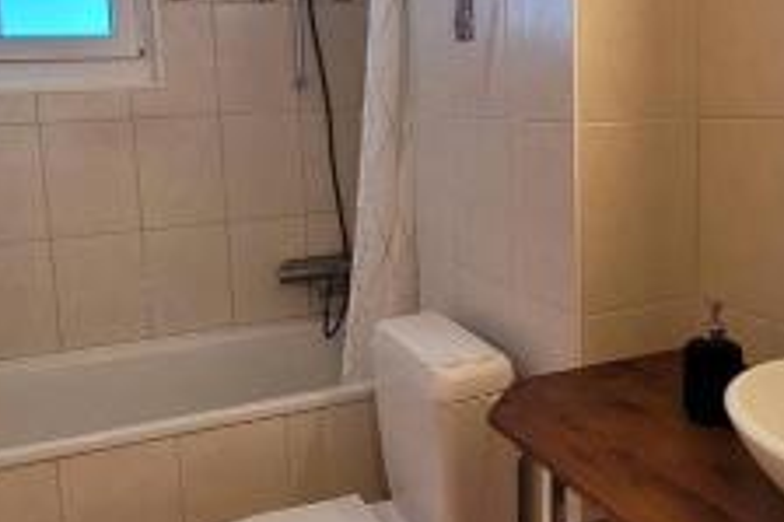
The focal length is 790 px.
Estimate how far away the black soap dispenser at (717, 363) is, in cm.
103.6
